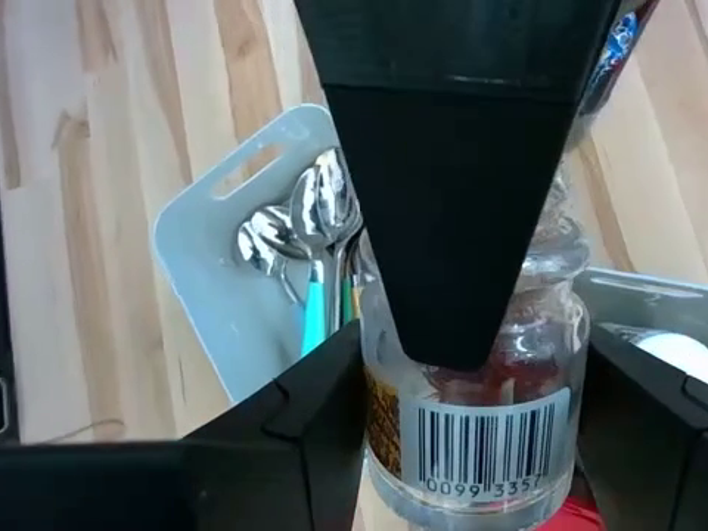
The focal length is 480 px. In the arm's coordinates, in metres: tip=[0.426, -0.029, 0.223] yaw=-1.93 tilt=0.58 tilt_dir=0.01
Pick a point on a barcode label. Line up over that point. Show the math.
Barcode label: at (474, 421)
Where the gripper would land: (473, 344)
Offset right in the picture ~ 0.005 m
Offset up in the picture ~ -0.012 m
Picture right, in the arm's axes = (cos(yaw), sin(yaw)) = (cos(-1.93), sin(-1.93)) = (-0.352, -0.936)
Picture up, in the arm's axes = (-sin(yaw), cos(yaw)) = (0.936, -0.352)
Move = offset right * picture right + offset up * picture up = 0.005 * (-0.352, -0.936) + (-0.012) * (0.936, -0.352) = (-0.013, 0.000) m
Goal = tip + move = (0.426, -0.029) + (-0.013, 0.000) = (0.413, -0.029) m
Distance to move = sqrt((-0.013)**2 + 0.000**2) = 0.013 m
Lined up before the move (within 0.02 m)? 0.013 < 0.02, so yes
